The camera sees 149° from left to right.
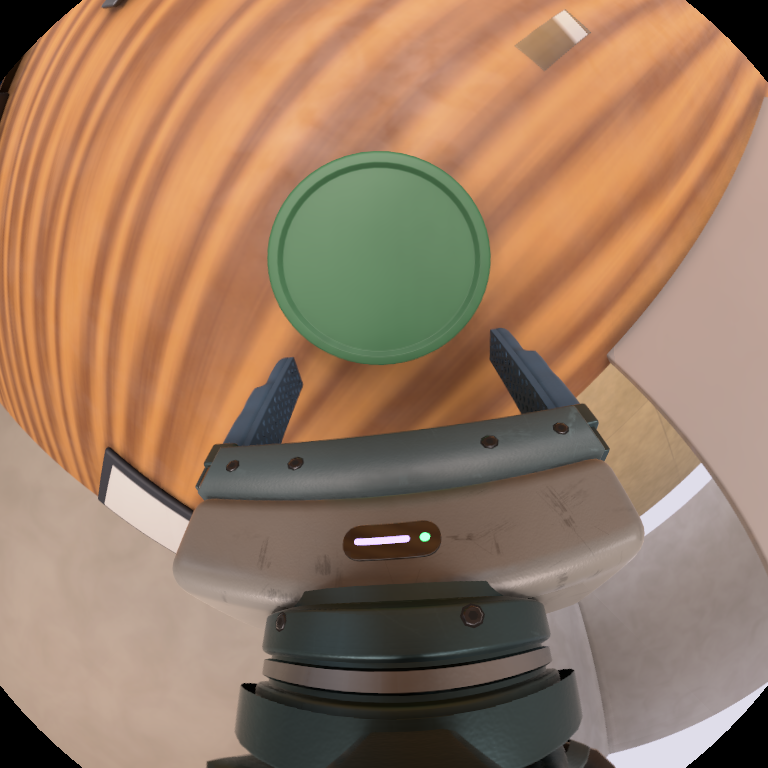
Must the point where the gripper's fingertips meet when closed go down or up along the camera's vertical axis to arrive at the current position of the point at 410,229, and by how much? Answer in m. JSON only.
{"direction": "up", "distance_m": 0.046}

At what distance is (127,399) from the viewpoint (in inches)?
8.85

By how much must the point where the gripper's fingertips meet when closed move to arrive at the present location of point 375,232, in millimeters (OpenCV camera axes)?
(-8, -45, -57)

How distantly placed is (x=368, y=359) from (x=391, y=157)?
0.088 meters

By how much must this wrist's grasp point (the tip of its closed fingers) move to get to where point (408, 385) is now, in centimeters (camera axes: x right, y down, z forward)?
(1.3, 1.6, 5.2)

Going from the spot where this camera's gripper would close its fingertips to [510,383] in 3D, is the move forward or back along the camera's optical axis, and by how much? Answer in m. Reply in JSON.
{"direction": "back", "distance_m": 0.031}

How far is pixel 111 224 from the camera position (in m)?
0.133

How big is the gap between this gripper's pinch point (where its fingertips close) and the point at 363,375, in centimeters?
5.2

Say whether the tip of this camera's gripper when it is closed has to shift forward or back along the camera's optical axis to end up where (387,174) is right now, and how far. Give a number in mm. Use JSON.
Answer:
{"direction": "back", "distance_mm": 71}

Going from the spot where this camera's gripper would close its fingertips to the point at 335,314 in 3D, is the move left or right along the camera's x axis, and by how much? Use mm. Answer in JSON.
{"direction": "left", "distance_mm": 26}

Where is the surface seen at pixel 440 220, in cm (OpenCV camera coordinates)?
(2.2, -6.5, 10.3)

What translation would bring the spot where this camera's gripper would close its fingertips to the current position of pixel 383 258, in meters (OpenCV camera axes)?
(-0.005, -0.036, -0.051)

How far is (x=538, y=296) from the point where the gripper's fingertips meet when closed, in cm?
11.1

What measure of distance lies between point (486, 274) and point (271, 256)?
0.295 feet

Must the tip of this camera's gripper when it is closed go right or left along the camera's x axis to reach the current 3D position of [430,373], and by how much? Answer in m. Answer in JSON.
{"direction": "right", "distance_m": 0.029}

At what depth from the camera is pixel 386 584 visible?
40 millimetres

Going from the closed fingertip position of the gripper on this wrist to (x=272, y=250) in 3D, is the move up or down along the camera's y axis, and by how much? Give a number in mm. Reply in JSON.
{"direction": "up", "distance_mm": 40}

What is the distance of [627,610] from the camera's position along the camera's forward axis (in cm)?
223.5

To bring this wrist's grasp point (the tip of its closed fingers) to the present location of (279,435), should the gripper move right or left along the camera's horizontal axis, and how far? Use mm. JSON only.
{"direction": "left", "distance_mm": 54}

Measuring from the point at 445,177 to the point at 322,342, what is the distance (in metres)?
0.088
